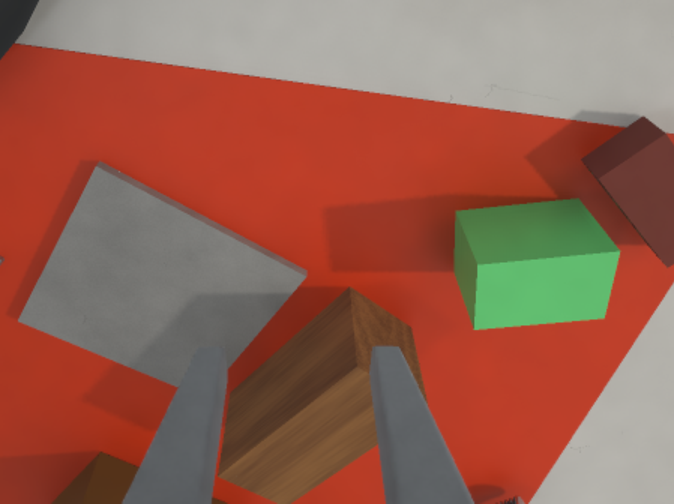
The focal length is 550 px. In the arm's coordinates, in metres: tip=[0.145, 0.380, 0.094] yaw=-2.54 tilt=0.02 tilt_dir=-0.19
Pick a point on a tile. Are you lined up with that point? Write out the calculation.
Tile: at (155, 281)
Spot straight below the gripper: (305, 101)
Offset right in the picture ~ -0.069 m
Offset up in the picture ~ -0.085 m
Picture right, in the arm's axes = (cos(yaw), sin(yaw)) = (cos(-2.54), sin(-2.54)) = (-0.824, -0.566)
Picture up, in the arm's axes = (-sin(yaw), cos(yaw)) = (0.566, -0.824)
Move = offset right * picture right + offset up * picture up = -0.069 * (-0.824, -0.566) + (-0.085) * (0.566, -0.824) = (0.009, 0.109) m
New position = tip + move = (0.145, 0.380) + (0.009, 0.109) = (0.154, 0.489) m
Distance to move = sqrt(0.009**2 + 0.109**2) = 0.109 m
Lined up (within 0.02 m)? 0.109 >= 0.02, so no
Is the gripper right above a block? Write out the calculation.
Block: at (533, 264)
Spot straight below the gripper: (305, 101)
Offset right in the picture ~ 0.087 m
Offset up in the picture ~ -0.048 m
Picture right, in the arm's axes = (cos(yaw), sin(yaw)) = (cos(-2.54), sin(-2.54)) = (-0.824, -0.566)
Picture up, in the arm's axes = (-sin(yaw), cos(yaw)) = (0.566, -0.824)
Move = offset right * picture right + offset up * picture up = 0.087 * (-0.824, -0.566) + (-0.048) * (0.566, -0.824) = (-0.099, -0.010) m
New position = tip + move = (0.145, 0.380) + (-0.099, -0.010) = (0.046, 0.370) m
Distance to move = sqrt((-0.099)**2 + (-0.010)**2) = 0.100 m
Lined up (within 0.02 m)? 0.100 >= 0.02, so no
